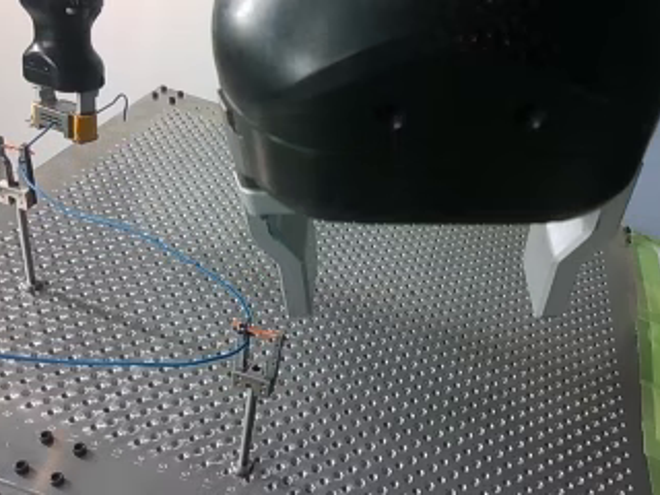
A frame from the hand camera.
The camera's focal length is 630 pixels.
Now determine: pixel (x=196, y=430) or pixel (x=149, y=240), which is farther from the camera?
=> Pixel (x=149, y=240)
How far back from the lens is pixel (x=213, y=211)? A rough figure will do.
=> Roughly 84cm
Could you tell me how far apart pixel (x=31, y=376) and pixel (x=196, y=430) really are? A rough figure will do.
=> Roughly 16cm
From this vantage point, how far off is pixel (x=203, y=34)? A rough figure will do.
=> Roughly 153cm
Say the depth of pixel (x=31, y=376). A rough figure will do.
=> Roughly 59cm
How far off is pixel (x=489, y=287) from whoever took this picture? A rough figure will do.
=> Roughly 80cm
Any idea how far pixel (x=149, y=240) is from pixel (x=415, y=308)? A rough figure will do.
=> Roughly 33cm
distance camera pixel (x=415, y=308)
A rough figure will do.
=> Roughly 74cm
